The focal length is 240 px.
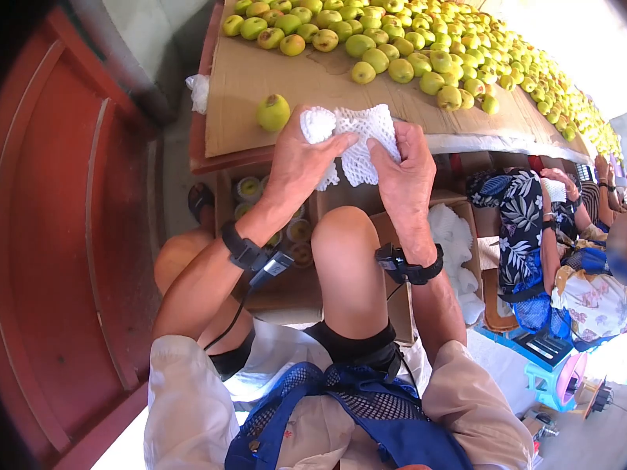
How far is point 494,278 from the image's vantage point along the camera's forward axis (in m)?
0.630

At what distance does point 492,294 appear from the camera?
628 mm

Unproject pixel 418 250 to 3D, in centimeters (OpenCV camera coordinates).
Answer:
(13.4, 1.9, 28.6)

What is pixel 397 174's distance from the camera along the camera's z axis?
265mm

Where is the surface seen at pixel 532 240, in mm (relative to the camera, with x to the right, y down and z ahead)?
(590, 10, 451)

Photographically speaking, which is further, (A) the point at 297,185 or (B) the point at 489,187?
(B) the point at 489,187

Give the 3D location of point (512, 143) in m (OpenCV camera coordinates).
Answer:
(0.571, -0.278, 0.483)

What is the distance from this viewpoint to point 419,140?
0.828 feet

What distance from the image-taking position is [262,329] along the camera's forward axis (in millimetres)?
445

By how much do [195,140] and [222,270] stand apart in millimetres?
307

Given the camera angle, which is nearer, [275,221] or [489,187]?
[275,221]

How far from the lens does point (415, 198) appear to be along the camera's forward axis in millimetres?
263

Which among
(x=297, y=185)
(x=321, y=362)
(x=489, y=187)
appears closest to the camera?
(x=297, y=185)

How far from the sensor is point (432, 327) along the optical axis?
0.328m

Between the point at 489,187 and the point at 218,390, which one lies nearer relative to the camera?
the point at 218,390

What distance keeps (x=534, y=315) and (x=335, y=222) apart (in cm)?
67.1

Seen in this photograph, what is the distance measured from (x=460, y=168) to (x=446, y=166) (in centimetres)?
7.3

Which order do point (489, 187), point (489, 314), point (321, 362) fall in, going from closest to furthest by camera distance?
point (321, 362) < point (489, 187) < point (489, 314)

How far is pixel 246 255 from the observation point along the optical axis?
0.280m

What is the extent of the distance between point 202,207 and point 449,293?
74.7cm

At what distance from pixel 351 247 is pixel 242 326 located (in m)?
0.246

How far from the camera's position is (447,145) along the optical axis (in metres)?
0.454

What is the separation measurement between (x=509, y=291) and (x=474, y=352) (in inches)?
19.44
